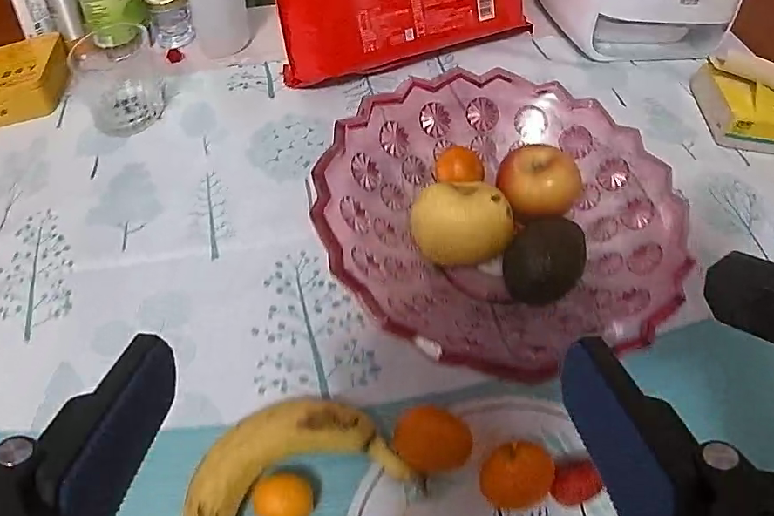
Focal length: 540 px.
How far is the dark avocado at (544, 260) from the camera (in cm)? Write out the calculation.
True size ≈ 6.1 cm
Edges: (544, 217), (544, 305)
Apparent size = 305 − 217 = 88 px
Distance from the camera = focal length × true size / apparent size = 540 × 6.1 / 88 = 37.4 cm
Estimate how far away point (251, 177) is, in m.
0.458
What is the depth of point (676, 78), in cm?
57.2
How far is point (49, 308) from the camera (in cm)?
36.5
